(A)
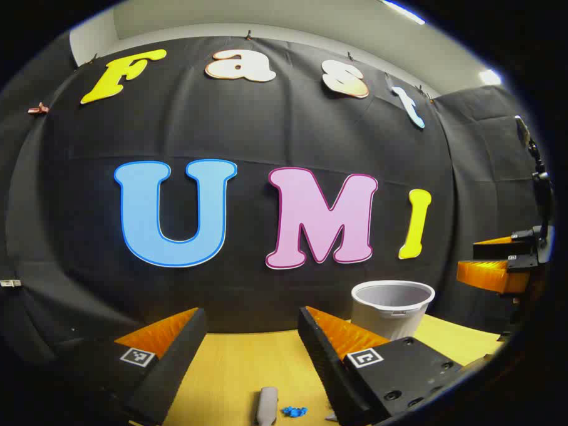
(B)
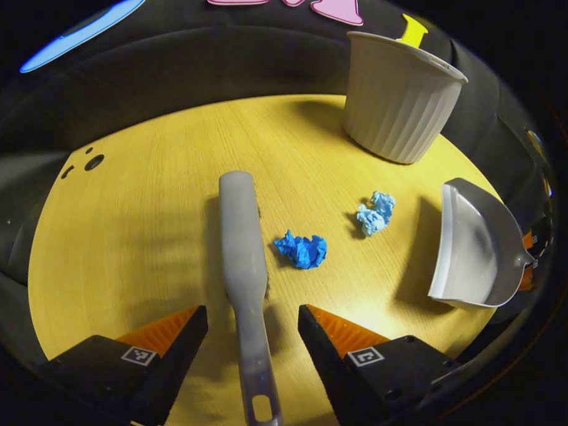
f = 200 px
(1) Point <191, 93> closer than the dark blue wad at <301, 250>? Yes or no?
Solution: no
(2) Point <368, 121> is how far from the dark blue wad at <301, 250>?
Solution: 27.3 cm
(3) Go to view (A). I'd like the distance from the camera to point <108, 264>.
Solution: 37.8 cm
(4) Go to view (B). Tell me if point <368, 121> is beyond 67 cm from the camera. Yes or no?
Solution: no
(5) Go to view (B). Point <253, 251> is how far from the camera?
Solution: 14.4 cm
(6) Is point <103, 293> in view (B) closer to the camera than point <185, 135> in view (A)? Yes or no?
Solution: yes
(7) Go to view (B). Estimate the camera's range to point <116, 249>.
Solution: 17.7 cm
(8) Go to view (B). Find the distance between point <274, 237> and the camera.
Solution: 21.4 cm
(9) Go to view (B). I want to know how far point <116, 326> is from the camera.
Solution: 12.3 cm
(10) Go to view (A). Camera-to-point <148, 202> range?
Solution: 40.8 cm
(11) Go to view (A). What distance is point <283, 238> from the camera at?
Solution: 53.1 cm
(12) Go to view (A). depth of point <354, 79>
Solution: 68.9 cm
